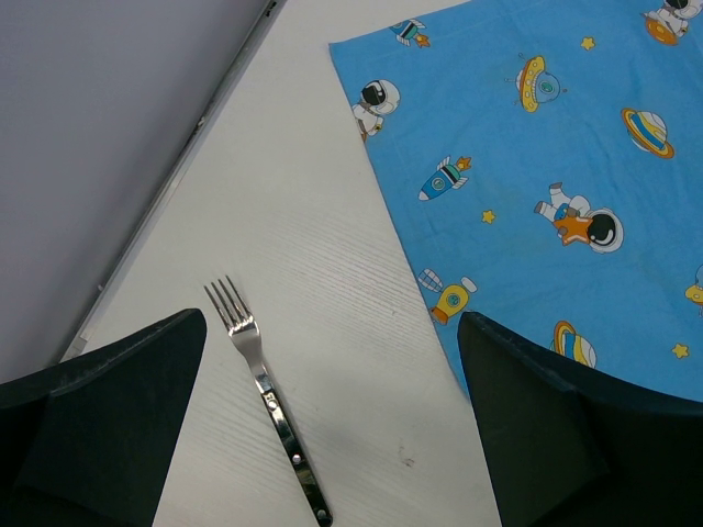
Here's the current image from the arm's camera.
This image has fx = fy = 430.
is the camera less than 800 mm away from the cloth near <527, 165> Yes
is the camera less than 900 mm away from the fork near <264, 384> Yes
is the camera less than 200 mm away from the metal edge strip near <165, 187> No
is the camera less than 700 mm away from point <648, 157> Yes
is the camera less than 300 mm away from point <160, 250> No
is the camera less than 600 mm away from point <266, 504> Yes
